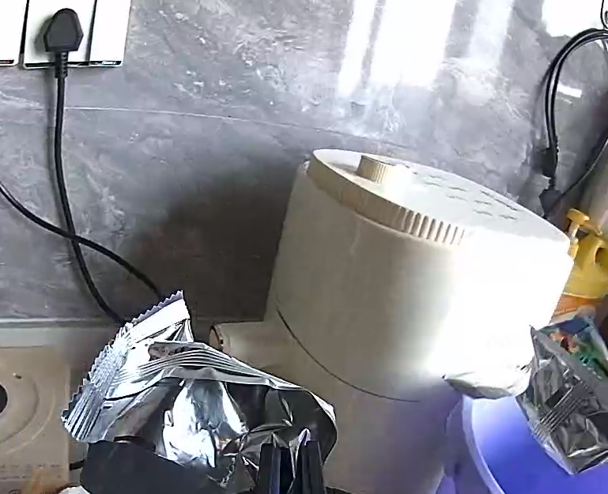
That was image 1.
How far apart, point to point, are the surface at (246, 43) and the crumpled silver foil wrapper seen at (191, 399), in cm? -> 36.0 cm
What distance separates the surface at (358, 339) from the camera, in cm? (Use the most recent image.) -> 30.1 cm
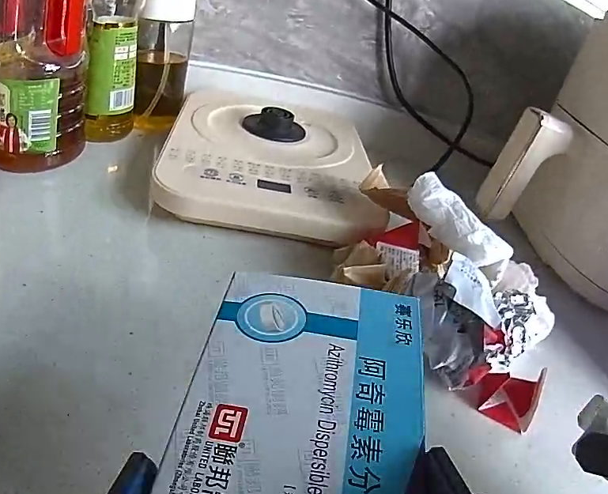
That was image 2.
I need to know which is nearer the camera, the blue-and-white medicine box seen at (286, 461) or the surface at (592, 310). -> the blue-and-white medicine box seen at (286, 461)
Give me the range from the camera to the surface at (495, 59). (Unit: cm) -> 48.9 cm
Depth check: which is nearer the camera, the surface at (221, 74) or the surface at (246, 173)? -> the surface at (246, 173)
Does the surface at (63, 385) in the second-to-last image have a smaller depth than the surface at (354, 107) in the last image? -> yes
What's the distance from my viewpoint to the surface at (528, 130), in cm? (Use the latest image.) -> 38.2 cm
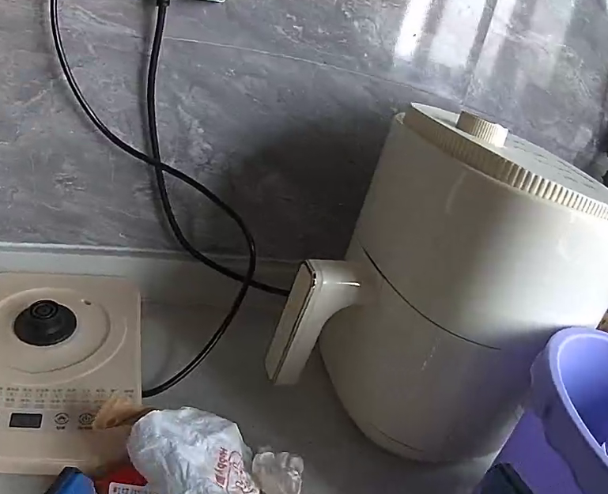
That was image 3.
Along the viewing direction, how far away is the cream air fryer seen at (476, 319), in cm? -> 30.7 cm
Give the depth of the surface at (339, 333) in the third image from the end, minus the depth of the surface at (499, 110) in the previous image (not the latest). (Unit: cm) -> -21.3 cm
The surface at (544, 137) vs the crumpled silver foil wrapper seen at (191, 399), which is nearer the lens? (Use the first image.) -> the crumpled silver foil wrapper seen at (191, 399)
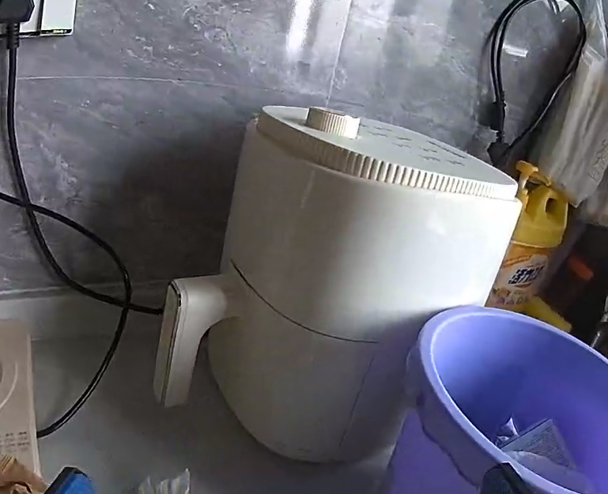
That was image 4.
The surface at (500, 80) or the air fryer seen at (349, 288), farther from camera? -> the surface at (500, 80)
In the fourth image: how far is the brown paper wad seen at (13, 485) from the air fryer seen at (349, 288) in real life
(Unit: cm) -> 25.9 cm
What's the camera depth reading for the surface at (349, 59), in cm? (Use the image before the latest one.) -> 43.5 cm
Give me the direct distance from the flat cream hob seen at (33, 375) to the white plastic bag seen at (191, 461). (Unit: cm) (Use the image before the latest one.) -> 16.5 cm
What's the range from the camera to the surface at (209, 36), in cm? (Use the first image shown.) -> 39.4 cm
